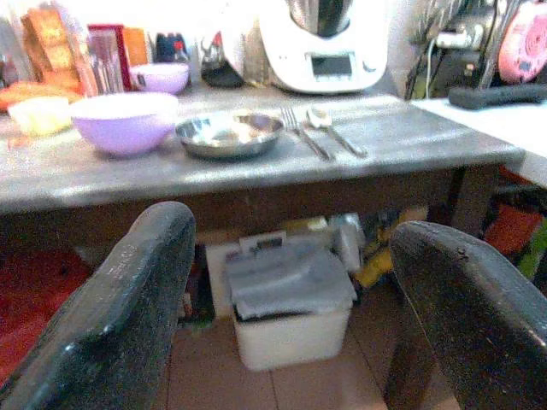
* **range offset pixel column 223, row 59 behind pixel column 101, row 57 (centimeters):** 30
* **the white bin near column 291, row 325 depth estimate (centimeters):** 91
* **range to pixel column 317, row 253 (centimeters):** 101
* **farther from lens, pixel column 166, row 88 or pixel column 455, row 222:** pixel column 166, row 88
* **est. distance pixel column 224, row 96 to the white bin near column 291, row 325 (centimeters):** 60
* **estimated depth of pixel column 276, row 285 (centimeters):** 91
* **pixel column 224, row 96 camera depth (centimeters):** 82
